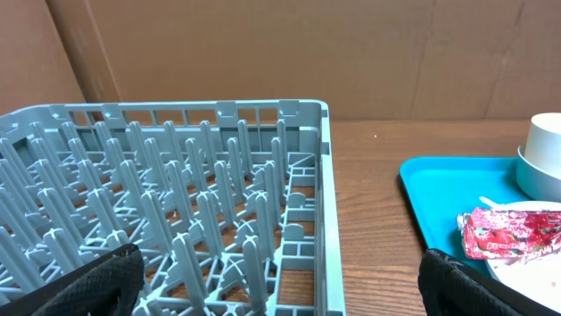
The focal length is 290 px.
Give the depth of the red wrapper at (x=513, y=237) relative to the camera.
The red wrapper at (x=513, y=237) sits about 263 millimeters away.
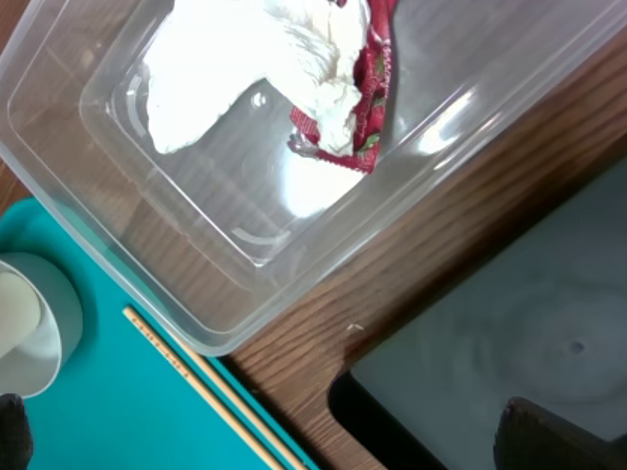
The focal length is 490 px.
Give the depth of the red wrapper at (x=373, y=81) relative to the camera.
The red wrapper at (x=373, y=81) sits about 261 millimeters away.
